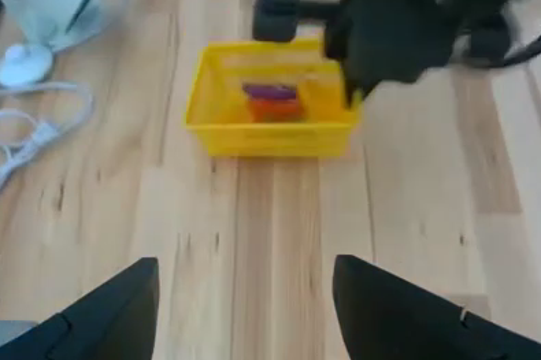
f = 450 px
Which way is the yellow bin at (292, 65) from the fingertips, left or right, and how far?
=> 68 mm right
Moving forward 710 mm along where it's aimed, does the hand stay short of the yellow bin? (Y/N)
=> N
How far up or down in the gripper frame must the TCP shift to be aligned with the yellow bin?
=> 30 mm up
